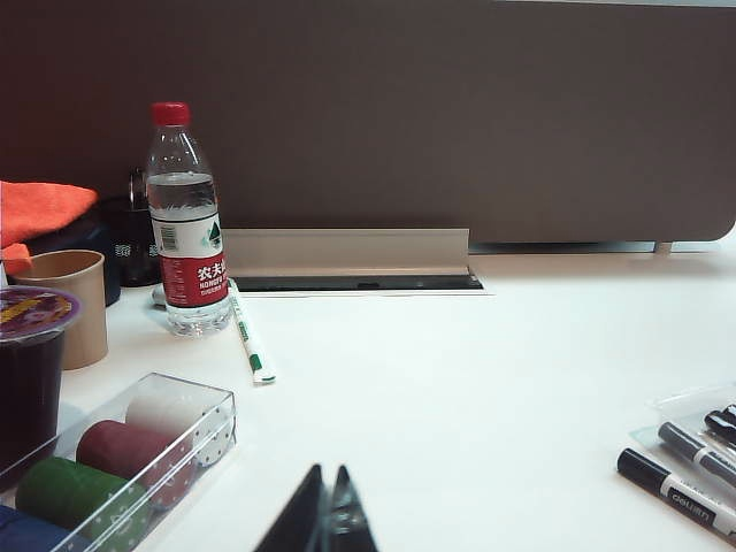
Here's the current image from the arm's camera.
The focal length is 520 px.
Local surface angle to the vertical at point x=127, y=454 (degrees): 64
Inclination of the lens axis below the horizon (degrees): 21
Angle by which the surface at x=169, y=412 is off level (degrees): 11
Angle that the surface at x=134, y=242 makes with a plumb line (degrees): 5
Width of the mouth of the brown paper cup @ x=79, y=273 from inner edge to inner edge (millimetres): 62
